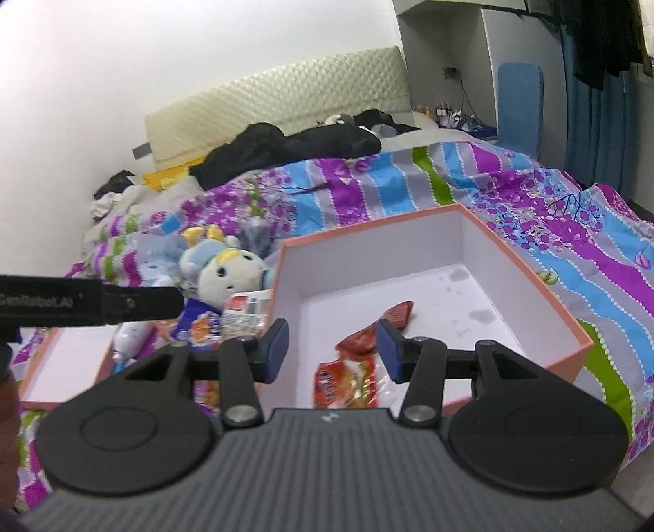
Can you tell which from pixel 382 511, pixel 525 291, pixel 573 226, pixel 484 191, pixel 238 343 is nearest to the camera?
pixel 382 511

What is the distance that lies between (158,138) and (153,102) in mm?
288

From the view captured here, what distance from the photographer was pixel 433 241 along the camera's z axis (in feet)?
1.63

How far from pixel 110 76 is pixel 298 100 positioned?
1497 millimetres

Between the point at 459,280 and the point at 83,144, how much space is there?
7.786 ft

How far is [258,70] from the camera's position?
170.9cm

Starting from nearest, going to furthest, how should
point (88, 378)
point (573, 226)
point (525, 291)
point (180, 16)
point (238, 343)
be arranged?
point (238, 343), point (525, 291), point (88, 378), point (573, 226), point (180, 16)

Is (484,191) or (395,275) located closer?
(395,275)

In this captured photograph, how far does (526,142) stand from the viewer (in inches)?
53.81

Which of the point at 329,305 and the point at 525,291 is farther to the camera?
the point at 329,305

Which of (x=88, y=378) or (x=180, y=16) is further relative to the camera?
(x=180, y=16)

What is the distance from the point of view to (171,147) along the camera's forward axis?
180.3 centimetres

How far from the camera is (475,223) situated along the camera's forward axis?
421mm

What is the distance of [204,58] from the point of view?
63.46 inches

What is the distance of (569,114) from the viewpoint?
60.73 inches

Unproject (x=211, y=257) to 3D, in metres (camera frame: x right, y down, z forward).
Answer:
(-0.224, 0.008, 0.533)

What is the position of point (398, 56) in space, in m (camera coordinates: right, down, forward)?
(0.443, -1.320, 1.693)

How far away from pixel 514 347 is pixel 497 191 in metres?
0.50

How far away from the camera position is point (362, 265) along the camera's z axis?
51.6cm

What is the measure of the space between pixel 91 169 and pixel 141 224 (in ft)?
4.66

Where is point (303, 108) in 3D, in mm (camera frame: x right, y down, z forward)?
(-186, -939, 1802)

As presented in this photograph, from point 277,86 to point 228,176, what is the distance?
3.666ft

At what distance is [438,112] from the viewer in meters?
1.88
